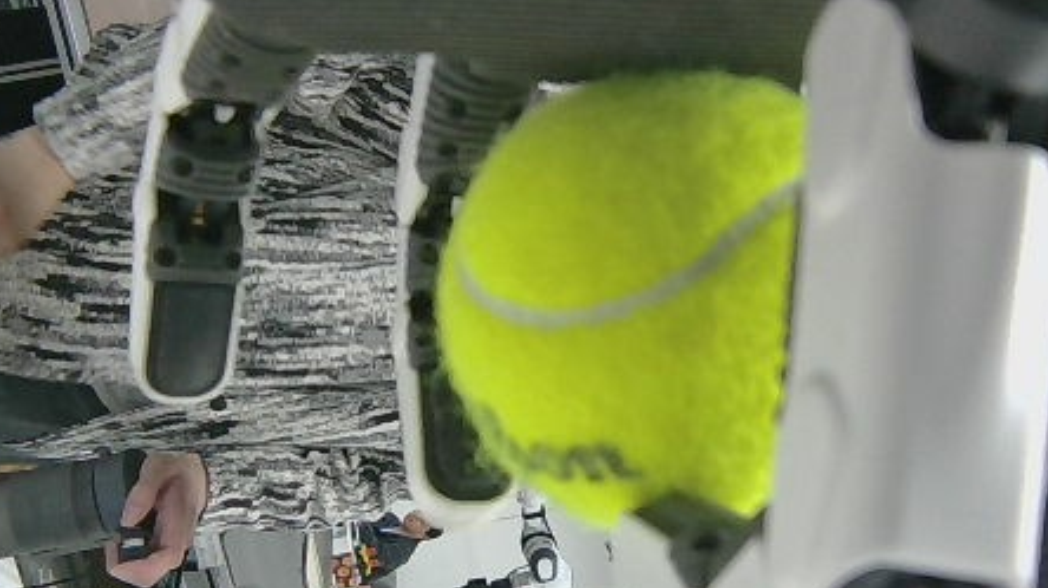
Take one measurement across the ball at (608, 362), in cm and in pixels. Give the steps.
Real size: about 4.6 cm
Endpoints: (594, 525), (634, 76)
Apparent size = sqrt((634 - 594)^2 + (525 - 76)^2) = 451 px
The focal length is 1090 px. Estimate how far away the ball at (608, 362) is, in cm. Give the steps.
Depth = focal length * real size / apparent size = 1090 * 4.6 / 451 = 11.1 cm
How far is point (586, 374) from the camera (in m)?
0.107
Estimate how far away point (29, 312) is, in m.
1.046
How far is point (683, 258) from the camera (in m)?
0.102
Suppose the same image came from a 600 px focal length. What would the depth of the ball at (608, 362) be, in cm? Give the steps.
Depth = focal length * real size / apparent size = 600 * 4.6 / 451 = 6.1 cm
